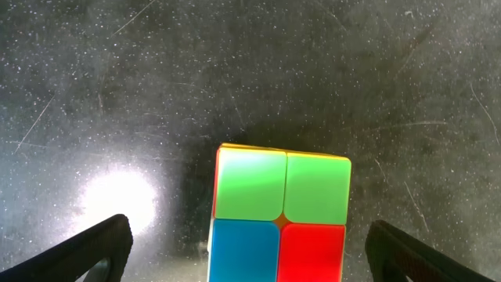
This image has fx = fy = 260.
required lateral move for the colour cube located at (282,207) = right
